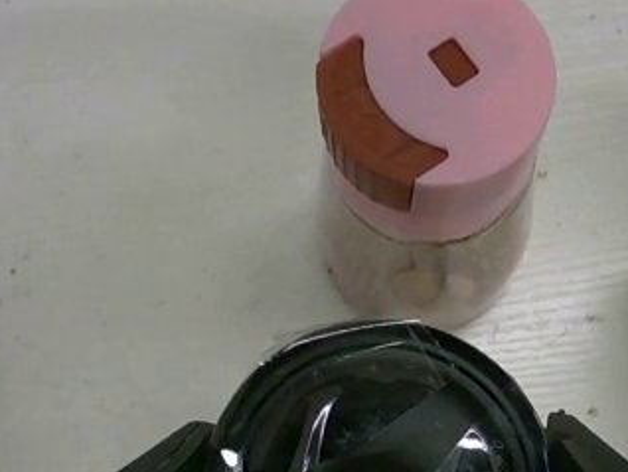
Q: How far off is the spot at (164, 160) from whoever took this picture?
(A) 9.6cm (B) 16.1cm (C) 27.1cm
A: (C)
Q: What distance separates the spot at (214, 295) from the spot at (295, 160)?
(A) 9.2cm (B) 5.2cm
A: (B)
Q: Is distance camera to the spot at (137, 399) smaller than 16cm?
(A) Yes (B) No
A: (B)
Q: How far apart, point to point, are the spot at (164, 160) and the spot at (502, 54)?
(A) 60.0cm (B) 121.1cm (C) 29.7cm (D) 14.7cm
A: (D)
Q: Need to know the nearer one: the spot at (502, 54) or the spot at (295, 160).
(A) the spot at (295, 160) (B) the spot at (502, 54)
A: (B)
Q: Is the camera more than 53cm away from the spot at (149, 399)?
(A) Yes (B) No
A: (B)
Q: whats closer to the camera the spot at (214, 295) or the spot at (370, 101)
(A) the spot at (370, 101) (B) the spot at (214, 295)
A: (A)
